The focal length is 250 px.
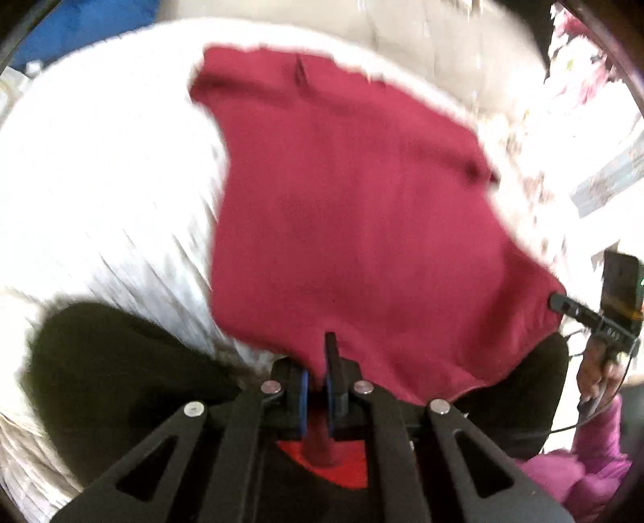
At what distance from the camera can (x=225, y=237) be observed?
16.9 cm

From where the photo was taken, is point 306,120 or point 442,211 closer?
point 306,120

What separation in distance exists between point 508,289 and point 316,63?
0.367m

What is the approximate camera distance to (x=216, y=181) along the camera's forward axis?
7.21 inches

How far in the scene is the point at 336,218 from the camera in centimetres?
18.6

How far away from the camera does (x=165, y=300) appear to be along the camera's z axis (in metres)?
0.157

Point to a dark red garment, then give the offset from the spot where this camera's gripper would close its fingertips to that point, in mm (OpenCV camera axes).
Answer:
(354,209), offset (35, -87, 60)

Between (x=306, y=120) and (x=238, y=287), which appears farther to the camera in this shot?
(x=306, y=120)

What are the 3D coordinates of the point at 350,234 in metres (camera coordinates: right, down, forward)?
(0.030, -0.031, 0.186)

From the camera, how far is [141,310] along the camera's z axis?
152mm

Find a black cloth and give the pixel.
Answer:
(101,382)

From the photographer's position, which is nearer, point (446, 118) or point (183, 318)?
point (183, 318)

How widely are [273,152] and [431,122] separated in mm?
236

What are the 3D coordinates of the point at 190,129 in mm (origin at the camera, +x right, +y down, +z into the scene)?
(-120, -145, 193)

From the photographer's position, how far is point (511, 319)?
19.9cm

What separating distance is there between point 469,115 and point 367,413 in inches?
29.76

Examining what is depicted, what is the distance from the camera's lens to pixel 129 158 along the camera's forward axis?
0.165 meters

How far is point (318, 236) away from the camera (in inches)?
7.11

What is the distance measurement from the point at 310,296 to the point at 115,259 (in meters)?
0.155
